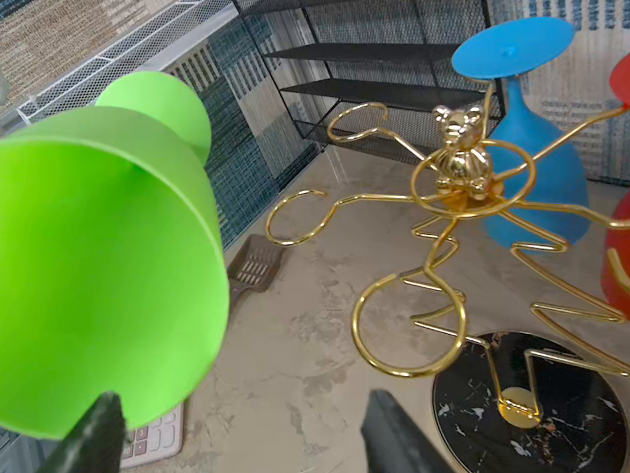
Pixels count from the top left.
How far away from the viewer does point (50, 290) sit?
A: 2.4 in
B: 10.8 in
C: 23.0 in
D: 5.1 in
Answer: D
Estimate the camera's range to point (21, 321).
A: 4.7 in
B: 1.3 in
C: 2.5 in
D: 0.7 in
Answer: A
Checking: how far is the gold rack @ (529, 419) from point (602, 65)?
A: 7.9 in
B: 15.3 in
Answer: B
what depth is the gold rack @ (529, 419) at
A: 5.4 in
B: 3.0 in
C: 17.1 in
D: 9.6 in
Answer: C
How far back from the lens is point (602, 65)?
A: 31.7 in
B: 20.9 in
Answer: B
